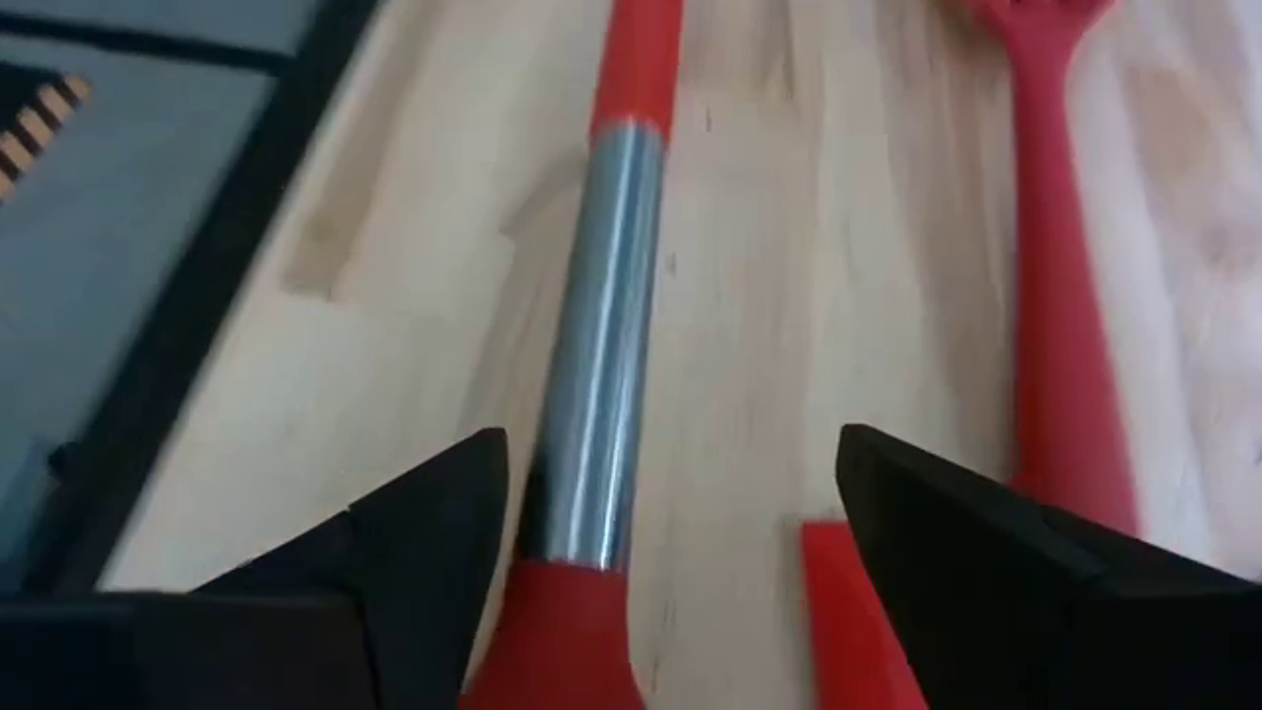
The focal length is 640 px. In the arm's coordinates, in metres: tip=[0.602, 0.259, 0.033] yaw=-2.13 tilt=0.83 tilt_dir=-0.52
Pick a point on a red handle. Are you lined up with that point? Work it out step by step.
Red handle: pixel (1071, 434)
Where the gripper would land if lowered straight down: (682, 505)
Offset right in the image: about 0.086 m
Offset up in the image: about 0.015 m
Image right, in the arm's axes = (cos(yaw), sin(yaw)) = (cos(-2.13), sin(-2.13)) = (-0.531, -0.848)
Image up, in the arm's axes = (-sin(yaw), cos(yaw)) = (0.848, -0.531)
Move = offset right * image right + offset up * image up = 0.086 * (-0.531, -0.848) + 0.015 * (0.848, -0.531) = (-0.033, -0.081) m
Goal = tip + move = (0.602, 0.259) + (-0.033, -0.081) = (0.569, 0.178) m
Distance to move = sqrt((-0.033)^2 + (-0.081)^2) = 0.087 m
Lined up (within 0.02 m)? 0.087 >= 0.02, so no
